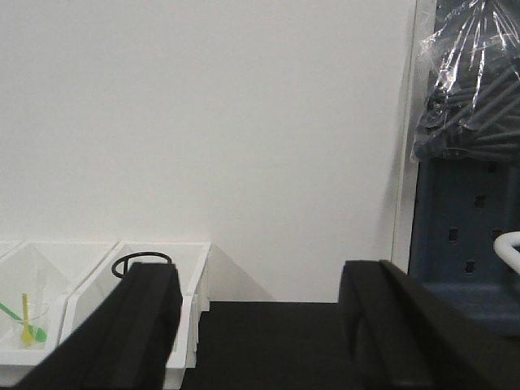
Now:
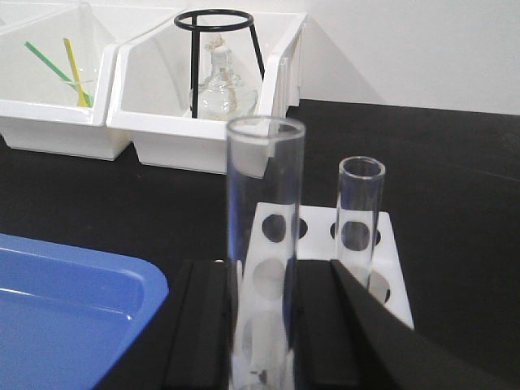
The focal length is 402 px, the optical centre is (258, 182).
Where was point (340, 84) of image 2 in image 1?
[240, 289]
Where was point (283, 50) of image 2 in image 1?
[194, 289]
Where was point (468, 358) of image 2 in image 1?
out of view
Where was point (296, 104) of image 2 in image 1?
[207, 309]
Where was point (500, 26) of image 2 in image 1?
[341, 246]
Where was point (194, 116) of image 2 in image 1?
hidden
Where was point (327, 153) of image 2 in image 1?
[233, 357]
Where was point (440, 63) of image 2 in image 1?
[308, 271]
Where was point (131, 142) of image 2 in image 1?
hidden
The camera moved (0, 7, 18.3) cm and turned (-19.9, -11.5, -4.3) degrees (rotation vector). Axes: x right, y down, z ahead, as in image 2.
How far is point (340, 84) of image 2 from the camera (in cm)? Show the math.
Match in image 1: (240, 289)
Lens distortion: small
With the camera's turn undone = (240, 289) rotated by (19.9, 11.5, 4.3) degrees = (319, 148)
Disparity in y = 148 - 84 = 64 px
Pixels from centre = 148 - 182 = -34 px
Depth = (focal length * move down - pixels from centre * move ahead) / disparity = (402 * 7 - (-34) * 18.3) / 64 = (2814 - (-622.2)) / 64 = 3436.2 / 64 = 53.7 cm
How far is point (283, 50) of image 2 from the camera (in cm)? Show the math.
Match in image 1: (194, 289)
Lens distortion: small
With the camera's turn undone = (194, 289) rotated by (19.9, 11.5, 4.3) degrees = (274, 144)
Disparity in y = 144 - 50 = 94 px
Pixels from centre = 144 - 182 = -38 px
Depth = (focal length * move down - pixels from centre * move ahead) / disparity = (402 * 7 - (-38) * 18.3) / 94 = (2814 - (-695.4)) / 94 = 3509.4 / 94 = 37.3 cm
